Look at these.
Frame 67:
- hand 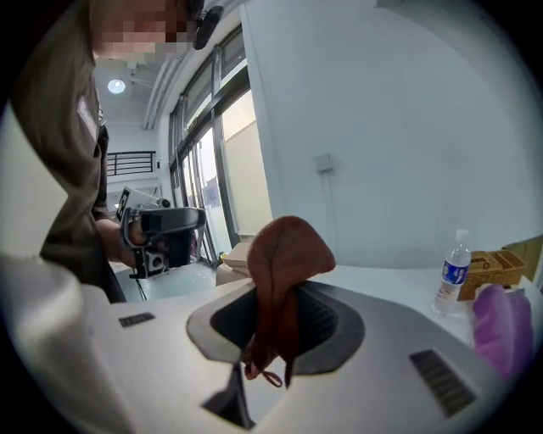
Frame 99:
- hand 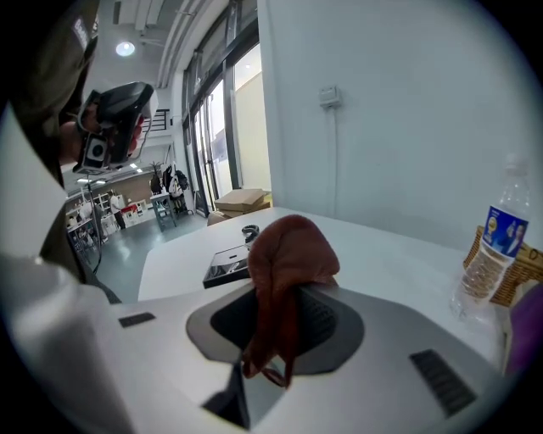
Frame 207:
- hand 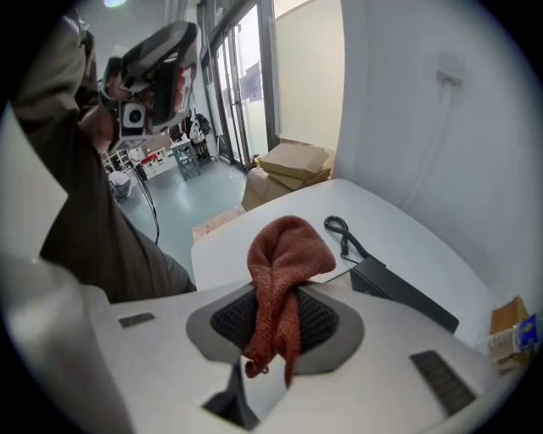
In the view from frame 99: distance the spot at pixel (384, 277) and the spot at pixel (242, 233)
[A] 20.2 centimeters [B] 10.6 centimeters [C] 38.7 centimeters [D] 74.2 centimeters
[C] 38.7 centimeters
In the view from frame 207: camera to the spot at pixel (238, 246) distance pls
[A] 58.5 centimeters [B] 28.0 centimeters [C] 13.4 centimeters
[B] 28.0 centimeters
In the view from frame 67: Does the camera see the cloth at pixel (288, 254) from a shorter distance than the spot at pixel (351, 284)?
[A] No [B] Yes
[B] Yes
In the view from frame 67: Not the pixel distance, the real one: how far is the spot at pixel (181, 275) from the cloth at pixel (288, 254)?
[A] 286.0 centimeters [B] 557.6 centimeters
[A] 286.0 centimeters
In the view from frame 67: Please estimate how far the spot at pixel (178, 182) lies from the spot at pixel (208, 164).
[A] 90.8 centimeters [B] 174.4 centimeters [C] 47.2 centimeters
[B] 174.4 centimeters
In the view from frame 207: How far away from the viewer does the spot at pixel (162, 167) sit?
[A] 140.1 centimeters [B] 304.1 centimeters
[B] 304.1 centimeters
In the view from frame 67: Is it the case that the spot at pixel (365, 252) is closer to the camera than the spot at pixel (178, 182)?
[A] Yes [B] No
[A] Yes
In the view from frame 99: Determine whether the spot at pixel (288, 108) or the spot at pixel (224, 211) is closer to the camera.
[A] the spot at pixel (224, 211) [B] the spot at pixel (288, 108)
[B] the spot at pixel (288, 108)
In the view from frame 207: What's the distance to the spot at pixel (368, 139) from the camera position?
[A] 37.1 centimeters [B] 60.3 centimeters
[A] 37.1 centimeters
